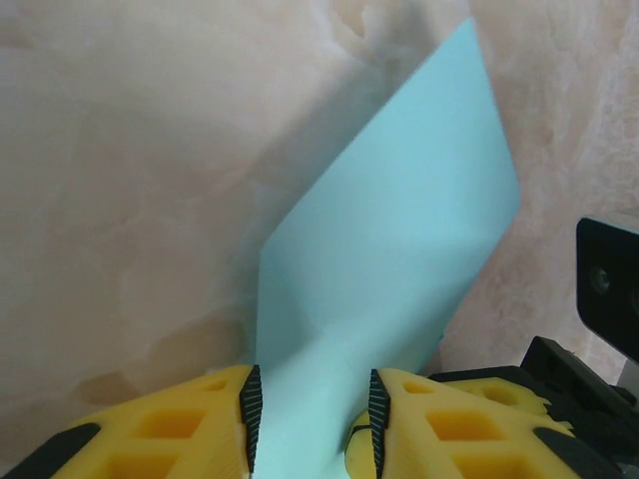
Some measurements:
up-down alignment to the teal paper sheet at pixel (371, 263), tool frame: up 0.4 in
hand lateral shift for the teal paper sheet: right 0.7 in
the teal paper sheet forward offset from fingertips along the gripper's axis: 1.6 in
